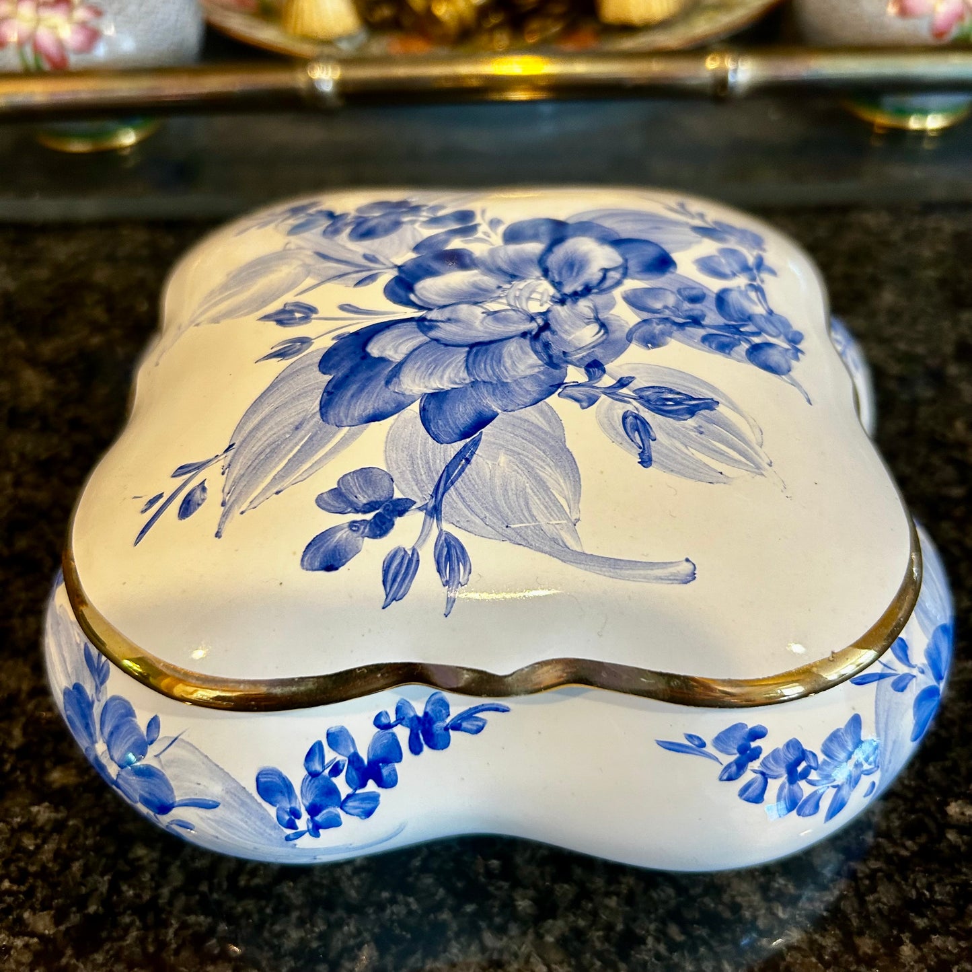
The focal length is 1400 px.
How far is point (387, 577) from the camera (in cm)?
23.6
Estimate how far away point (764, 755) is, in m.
0.241
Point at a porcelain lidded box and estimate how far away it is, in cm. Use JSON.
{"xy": [502, 543], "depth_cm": 23.7}
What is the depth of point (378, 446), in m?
0.248
